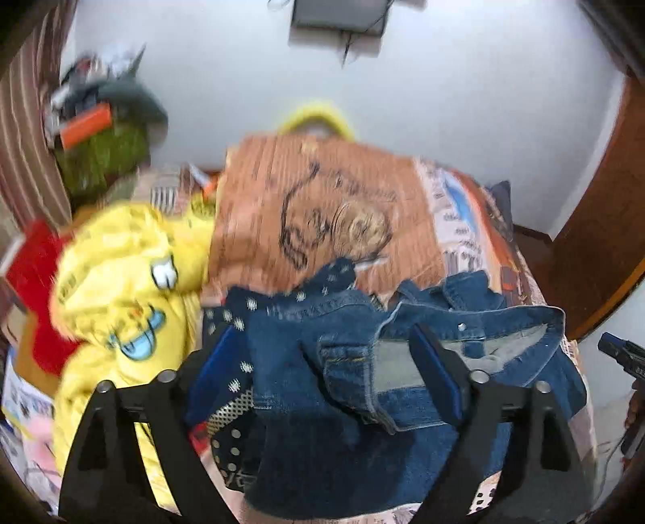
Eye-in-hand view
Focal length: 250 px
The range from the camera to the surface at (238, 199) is 0.365 m.
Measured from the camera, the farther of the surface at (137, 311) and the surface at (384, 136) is the surface at (384, 136).
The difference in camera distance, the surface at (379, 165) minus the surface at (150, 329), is 0.311 m.
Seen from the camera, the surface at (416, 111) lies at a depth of 1.025 m.
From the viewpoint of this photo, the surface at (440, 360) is 0.080 m away.
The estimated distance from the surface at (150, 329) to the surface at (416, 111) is 1.334 m.
